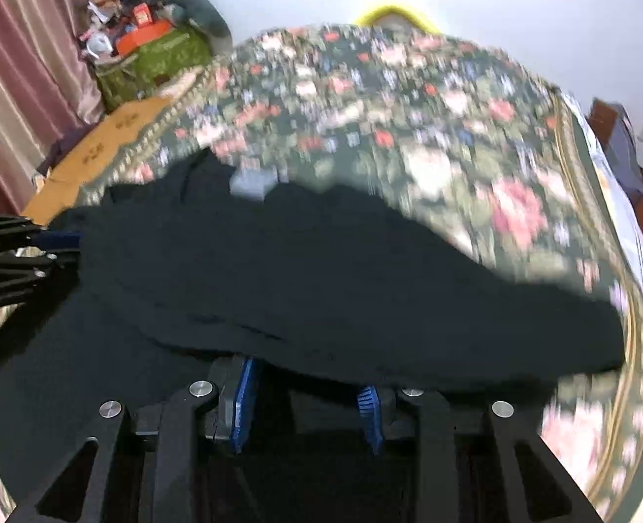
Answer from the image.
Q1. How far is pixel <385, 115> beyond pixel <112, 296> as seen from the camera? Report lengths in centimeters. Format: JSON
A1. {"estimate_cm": 12.9}

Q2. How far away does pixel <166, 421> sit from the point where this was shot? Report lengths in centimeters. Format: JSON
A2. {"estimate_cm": 6.0}

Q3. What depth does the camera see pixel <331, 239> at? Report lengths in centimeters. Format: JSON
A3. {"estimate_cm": 14.6}

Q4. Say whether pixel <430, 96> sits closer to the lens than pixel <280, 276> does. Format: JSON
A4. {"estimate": false}

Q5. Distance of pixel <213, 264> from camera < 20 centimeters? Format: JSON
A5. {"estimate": true}

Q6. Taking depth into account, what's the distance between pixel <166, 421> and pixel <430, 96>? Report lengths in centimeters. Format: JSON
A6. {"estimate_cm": 48.5}

